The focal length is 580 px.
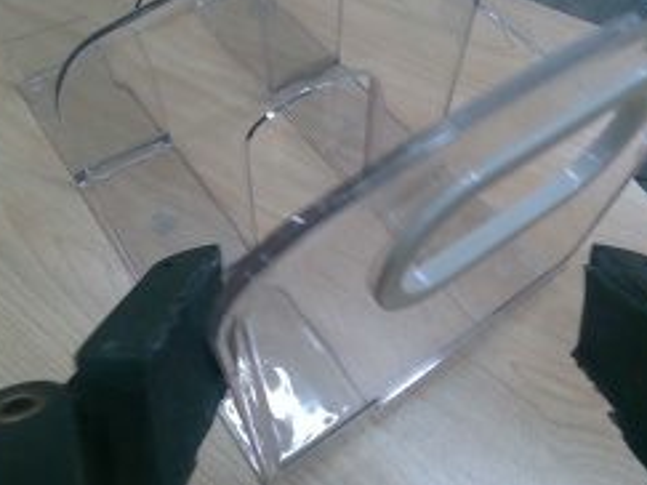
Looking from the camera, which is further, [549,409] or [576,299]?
[576,299]

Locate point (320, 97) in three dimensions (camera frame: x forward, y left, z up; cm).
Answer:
(29.3, 0.1, 7.3)

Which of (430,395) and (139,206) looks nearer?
(430,395)

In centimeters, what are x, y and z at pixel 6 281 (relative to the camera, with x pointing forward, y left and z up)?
(24.0, 12.8, -1.6)

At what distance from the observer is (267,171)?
26.9 centimetres

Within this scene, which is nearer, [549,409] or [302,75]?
[549,409]

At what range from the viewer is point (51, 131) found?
0.28 metres

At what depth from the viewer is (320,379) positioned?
0.710 ft

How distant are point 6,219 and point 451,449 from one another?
0.677ft

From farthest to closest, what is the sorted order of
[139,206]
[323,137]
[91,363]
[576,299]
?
[323,137]
[139,206]
[576,299]
[91,363]

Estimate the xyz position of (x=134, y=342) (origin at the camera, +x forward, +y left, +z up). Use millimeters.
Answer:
(73, 23, -12)

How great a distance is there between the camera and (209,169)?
27.0 centimetres

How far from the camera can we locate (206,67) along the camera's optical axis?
0.30 m

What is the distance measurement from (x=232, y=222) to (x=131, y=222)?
0.143 feet

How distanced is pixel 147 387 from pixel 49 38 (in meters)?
0.30

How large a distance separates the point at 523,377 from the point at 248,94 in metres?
0.19

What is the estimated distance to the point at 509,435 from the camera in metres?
0.20

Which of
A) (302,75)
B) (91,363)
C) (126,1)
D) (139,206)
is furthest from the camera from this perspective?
(126,1)

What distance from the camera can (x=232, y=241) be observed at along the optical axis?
0.25m

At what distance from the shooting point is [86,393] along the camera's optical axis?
0.07 metres

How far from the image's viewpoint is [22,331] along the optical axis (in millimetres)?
228

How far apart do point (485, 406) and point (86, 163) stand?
20.4 centimetres

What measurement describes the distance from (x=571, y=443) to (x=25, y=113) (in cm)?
28.3
